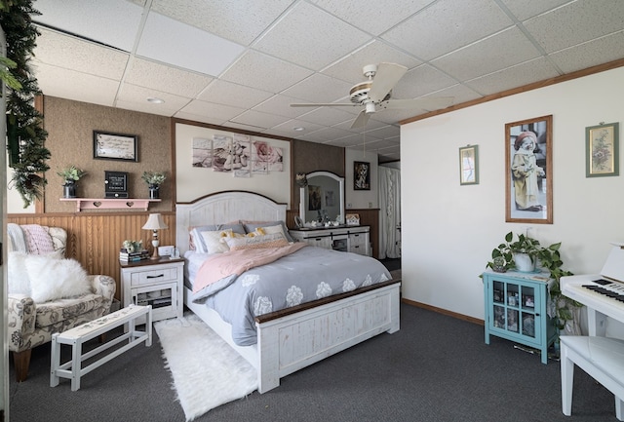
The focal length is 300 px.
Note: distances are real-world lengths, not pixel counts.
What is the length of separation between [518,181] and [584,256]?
3.00ft

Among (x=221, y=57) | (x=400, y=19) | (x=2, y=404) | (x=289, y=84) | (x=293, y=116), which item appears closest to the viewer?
(x=2, y=404)

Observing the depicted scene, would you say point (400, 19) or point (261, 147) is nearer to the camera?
point (400, 19)

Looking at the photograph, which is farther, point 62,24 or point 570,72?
point 570,72

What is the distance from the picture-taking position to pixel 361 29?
82.9 inches

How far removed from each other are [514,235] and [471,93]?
1639 millimetres

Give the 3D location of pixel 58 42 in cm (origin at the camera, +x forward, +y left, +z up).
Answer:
(223, 191, 127)

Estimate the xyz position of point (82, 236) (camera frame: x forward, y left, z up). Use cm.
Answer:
(349, 270, -30)

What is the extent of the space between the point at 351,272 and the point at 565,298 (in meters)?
1.99

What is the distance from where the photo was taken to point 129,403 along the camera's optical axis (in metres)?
2.09

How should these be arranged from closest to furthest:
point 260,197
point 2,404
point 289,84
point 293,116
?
point 2,404 < point 289,84 < point 293,116 < point 260,197

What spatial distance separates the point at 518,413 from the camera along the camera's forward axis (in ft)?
6.50

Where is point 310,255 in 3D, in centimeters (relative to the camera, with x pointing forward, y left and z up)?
(341, 2, -52)

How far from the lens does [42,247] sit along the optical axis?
3096 millimetres

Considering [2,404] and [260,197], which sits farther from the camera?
[260,197]

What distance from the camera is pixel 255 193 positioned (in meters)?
4.88

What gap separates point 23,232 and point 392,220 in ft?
21.8

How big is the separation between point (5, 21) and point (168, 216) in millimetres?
3102

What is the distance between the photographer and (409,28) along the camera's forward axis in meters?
2.10

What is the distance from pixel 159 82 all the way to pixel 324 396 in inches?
126

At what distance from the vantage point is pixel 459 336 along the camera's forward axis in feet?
10.3

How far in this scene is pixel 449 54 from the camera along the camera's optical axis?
2447mm

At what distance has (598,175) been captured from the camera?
8.82 feet
